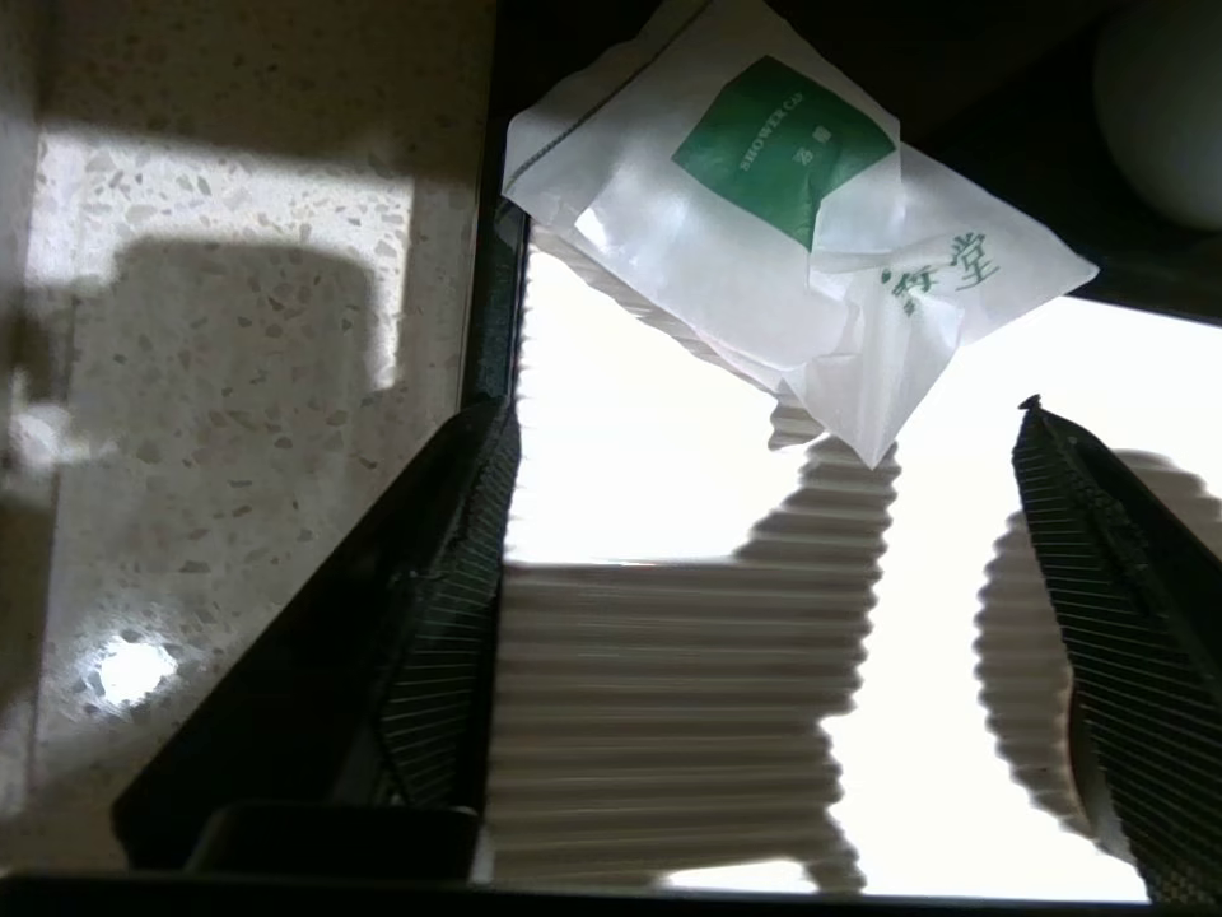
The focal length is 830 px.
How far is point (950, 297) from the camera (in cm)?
15.0
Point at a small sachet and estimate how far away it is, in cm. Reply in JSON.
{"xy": [777, 218], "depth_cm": 15.1}
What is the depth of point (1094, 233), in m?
0.21
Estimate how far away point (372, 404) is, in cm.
21.0
